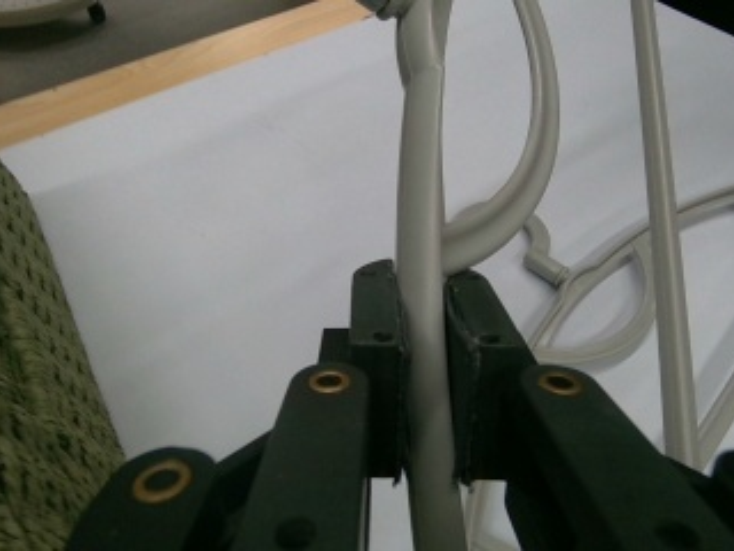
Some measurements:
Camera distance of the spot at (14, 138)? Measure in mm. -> 391 mm
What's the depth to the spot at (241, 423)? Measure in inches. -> 10.0 in
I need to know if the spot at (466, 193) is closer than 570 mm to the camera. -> yes
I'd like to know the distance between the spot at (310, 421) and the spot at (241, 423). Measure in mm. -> 207 mm
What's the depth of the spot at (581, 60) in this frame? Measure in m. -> 0.454 m
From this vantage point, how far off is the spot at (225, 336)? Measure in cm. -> 28.5 cm
